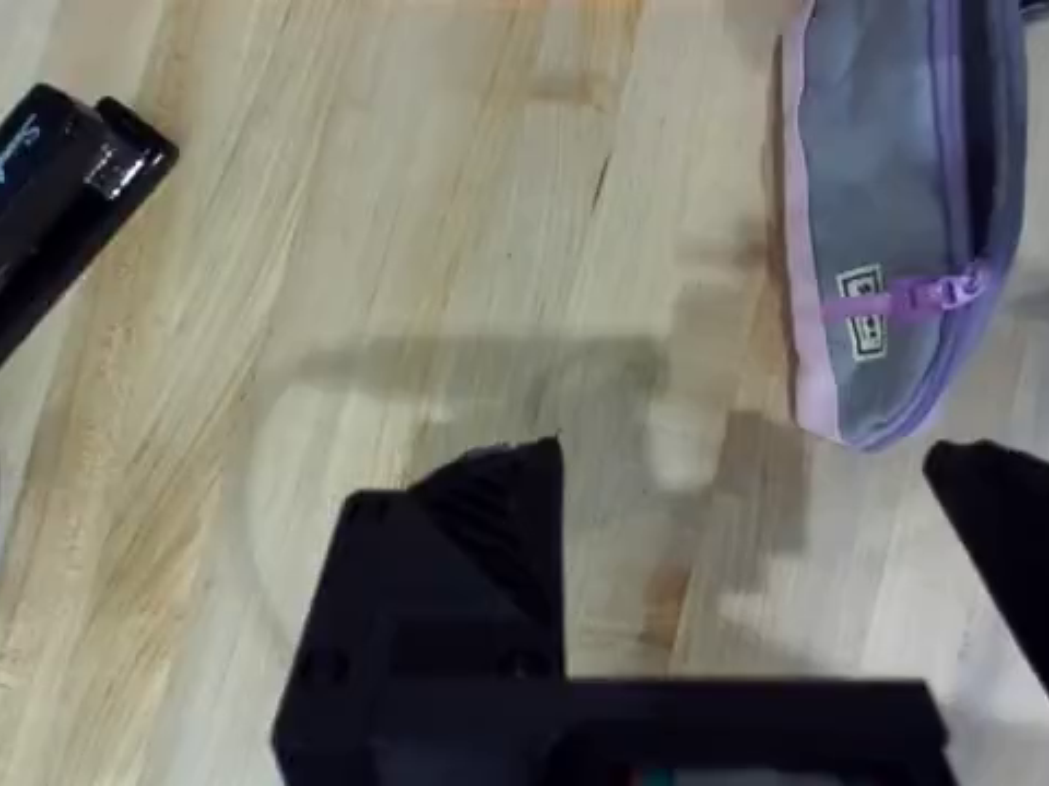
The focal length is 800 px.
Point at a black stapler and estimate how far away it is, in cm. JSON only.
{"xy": [75, 162], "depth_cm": 34.2}
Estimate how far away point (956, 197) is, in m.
0.299
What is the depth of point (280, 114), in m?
0.389
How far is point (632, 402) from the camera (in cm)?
38.9
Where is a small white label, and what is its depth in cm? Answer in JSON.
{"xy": [862, 282], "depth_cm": 32.7}
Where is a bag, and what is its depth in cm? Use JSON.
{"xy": [901, 66], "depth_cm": 31.0}
